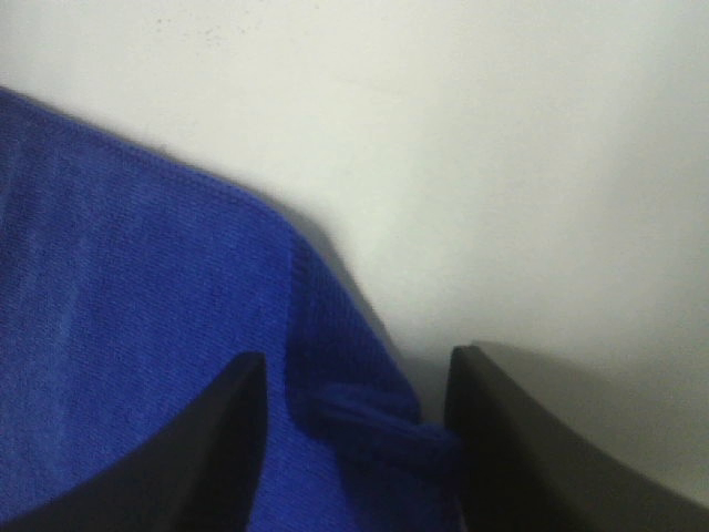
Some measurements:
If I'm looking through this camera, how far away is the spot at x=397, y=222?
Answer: 5.5 inches
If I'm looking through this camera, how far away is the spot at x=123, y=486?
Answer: 2.7 inches
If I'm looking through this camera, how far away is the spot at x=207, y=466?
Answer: 3.1 inches
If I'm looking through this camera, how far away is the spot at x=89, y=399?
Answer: 6.9 inches
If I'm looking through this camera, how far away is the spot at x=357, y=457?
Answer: 4.8 inches
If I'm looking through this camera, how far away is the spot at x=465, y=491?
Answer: 4.2 inches
